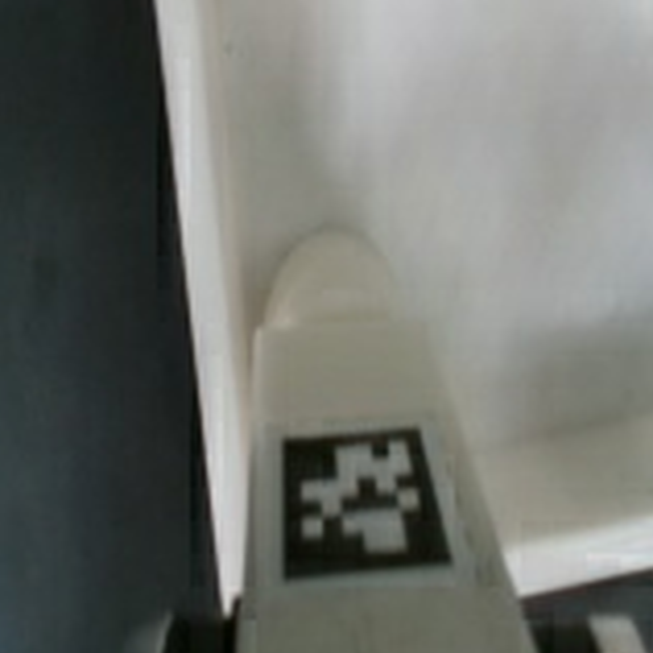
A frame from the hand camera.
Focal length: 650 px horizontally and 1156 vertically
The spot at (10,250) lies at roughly 14.3 cm from the camera.
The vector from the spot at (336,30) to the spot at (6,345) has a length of 8.3 cm.
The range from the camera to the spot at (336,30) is 13.5 cm.
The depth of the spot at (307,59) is 13.6 cm.
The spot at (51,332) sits 14.7 cm from the camera.
